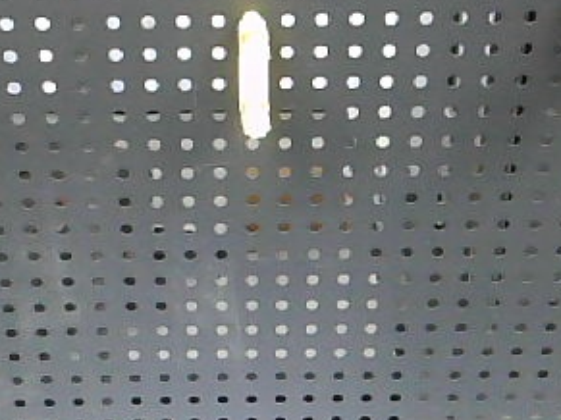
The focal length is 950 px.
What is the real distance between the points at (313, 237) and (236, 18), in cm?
12.2
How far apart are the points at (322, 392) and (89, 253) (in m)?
0.153
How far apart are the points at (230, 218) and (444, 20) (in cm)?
14.2
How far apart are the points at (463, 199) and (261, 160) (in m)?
0.103
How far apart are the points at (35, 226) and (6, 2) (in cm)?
11.8
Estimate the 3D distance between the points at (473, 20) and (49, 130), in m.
0.204
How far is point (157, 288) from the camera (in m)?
0.491
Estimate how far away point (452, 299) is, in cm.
49.5
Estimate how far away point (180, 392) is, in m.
0.521
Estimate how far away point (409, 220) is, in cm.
47.4
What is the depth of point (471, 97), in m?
0.447
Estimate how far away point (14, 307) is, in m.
0.495
